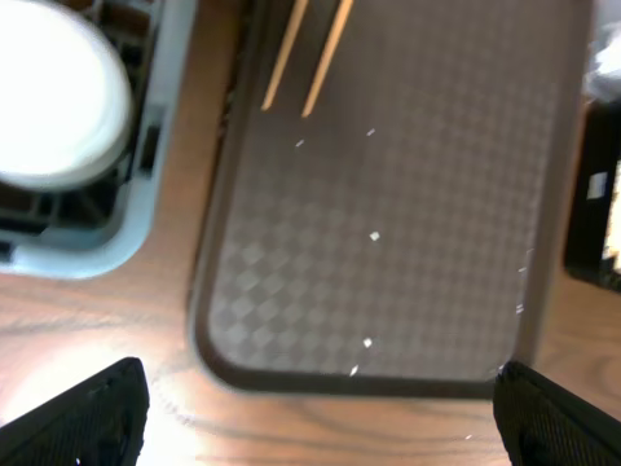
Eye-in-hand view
Input: from the fingertips, is the white bowl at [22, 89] under 30 cm away
Output: yes
